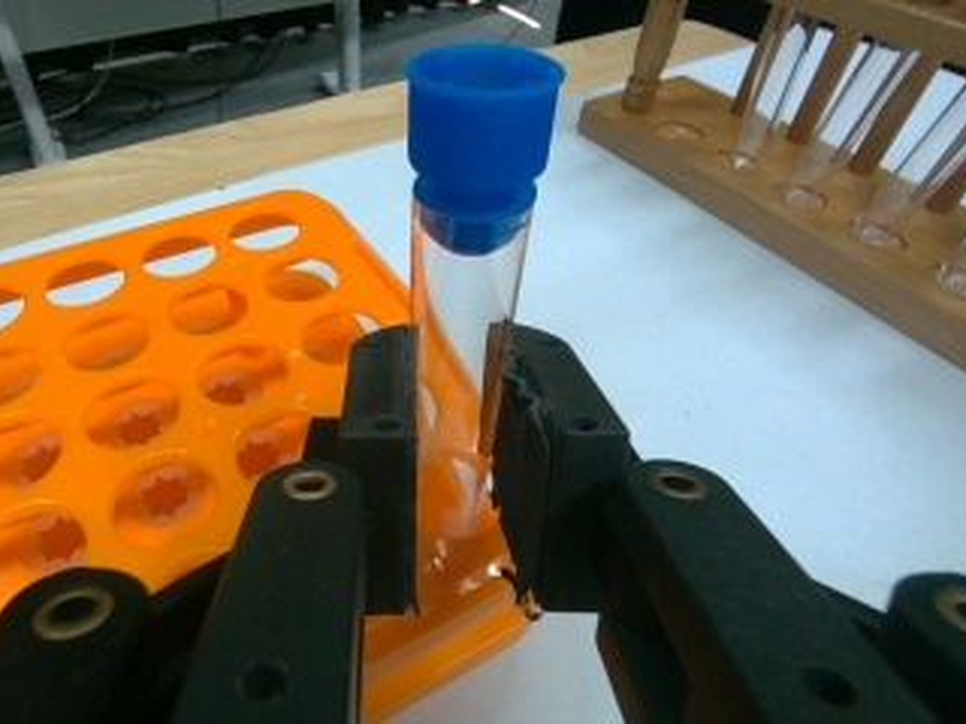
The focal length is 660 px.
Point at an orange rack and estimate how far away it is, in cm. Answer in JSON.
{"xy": [25, 420], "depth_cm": 12.5}
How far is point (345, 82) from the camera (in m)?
1.69
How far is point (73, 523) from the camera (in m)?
0.11
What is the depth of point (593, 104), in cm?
30.3
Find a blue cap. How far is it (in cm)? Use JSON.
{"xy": [487, 116], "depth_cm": 5.4}
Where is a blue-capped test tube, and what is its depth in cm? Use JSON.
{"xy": [493, 158], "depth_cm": 5.7}
